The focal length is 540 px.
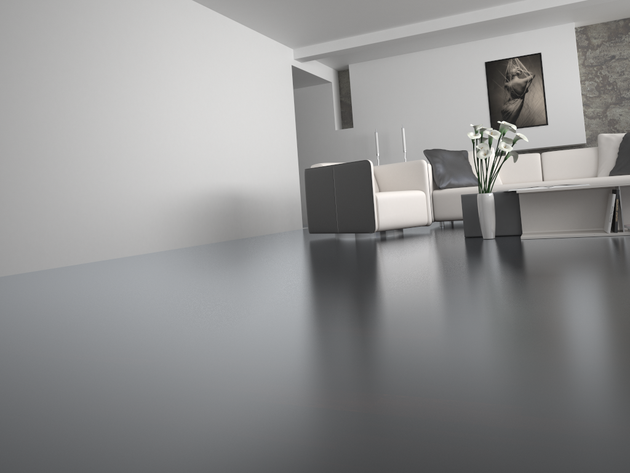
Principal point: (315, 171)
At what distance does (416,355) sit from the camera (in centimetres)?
110

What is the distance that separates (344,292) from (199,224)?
364 cm

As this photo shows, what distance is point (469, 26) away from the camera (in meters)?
6.64

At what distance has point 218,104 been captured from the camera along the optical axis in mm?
5829

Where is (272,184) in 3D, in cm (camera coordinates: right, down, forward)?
(-53, 16, 672)

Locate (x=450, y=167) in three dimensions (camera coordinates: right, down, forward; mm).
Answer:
(1427, -44, 5699)

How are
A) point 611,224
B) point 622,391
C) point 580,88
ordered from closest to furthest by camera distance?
point 622,391 < point 611,224 < point 580,88

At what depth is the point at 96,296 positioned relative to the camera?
2.27m

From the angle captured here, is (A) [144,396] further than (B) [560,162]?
No

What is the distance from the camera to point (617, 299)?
1.49 meters

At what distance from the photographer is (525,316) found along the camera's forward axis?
4.47 ft

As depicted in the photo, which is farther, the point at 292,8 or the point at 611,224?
the point at 292,8

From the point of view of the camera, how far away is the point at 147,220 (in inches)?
186

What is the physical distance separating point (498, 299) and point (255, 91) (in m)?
5.29

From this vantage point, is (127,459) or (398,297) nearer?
(127,459)

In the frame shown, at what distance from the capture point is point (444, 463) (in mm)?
647

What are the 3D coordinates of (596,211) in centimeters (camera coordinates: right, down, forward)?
(186, 26, 358)

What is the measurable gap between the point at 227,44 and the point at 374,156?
324 centimetres

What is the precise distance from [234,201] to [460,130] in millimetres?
3689

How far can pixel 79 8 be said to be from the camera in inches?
167

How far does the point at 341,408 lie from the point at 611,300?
996 millimetres

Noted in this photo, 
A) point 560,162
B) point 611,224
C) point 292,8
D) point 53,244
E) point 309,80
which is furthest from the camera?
point 309,80

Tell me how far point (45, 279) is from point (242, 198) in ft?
10.1
